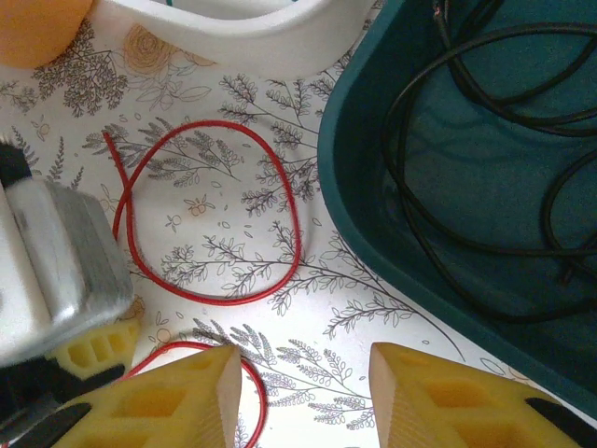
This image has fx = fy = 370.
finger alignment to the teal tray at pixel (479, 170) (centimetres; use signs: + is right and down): (+8.1, -2.4)
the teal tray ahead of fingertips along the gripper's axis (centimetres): 9.0
